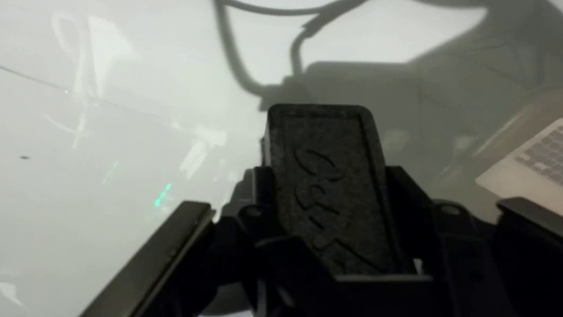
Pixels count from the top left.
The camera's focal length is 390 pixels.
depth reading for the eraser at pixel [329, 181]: 149mm
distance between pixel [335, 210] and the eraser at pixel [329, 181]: 12mm
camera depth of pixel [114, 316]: 80mm
